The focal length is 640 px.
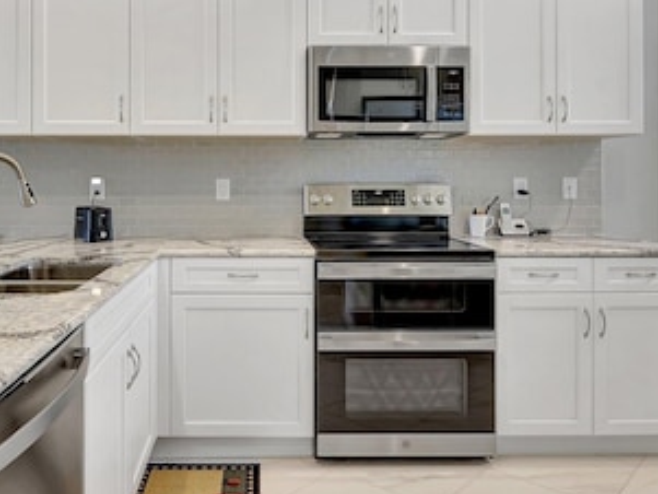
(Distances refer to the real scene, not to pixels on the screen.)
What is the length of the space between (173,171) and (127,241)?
447mm

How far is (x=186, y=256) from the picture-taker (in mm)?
2688

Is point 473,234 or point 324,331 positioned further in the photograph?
point 473,234

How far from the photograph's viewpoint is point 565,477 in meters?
2.78

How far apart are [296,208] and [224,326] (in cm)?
84

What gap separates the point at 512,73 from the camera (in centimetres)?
302

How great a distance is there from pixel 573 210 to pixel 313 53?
5.28 feet

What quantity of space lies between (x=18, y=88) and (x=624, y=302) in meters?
2.81

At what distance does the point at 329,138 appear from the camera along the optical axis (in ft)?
10.5

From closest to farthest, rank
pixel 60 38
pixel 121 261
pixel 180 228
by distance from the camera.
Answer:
1. pixel 121 261
2. pixel 60 38
3. pixel 180 228

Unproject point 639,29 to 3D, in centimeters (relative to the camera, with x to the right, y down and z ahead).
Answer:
(143, -102, 306)

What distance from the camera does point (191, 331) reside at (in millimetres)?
2696

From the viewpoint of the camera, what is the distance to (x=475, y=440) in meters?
2.83

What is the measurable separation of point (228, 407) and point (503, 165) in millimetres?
1848

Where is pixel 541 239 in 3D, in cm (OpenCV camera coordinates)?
(100, -5, 322)

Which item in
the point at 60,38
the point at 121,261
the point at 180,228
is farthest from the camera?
the point at 180,228

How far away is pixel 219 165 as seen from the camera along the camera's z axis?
324 cm

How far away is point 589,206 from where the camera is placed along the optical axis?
3.47 meters

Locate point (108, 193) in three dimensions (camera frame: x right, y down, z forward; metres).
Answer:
(-1.15, -0.28, 3.20)

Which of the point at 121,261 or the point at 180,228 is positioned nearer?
the point at 121,261

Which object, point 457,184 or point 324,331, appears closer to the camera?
point 324,331

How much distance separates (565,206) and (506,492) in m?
1.52

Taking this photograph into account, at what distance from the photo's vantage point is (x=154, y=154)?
126 inches
